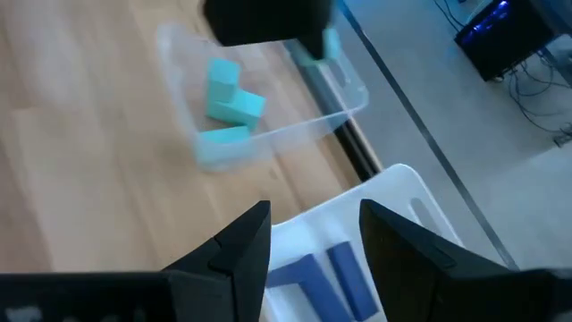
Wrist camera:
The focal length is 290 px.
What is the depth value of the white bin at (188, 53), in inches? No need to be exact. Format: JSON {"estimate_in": 14}
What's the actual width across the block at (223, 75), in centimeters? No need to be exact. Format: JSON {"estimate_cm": 3}
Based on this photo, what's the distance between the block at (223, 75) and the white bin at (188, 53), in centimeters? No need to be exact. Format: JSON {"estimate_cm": 11}
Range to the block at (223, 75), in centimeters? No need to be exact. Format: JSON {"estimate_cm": 29}
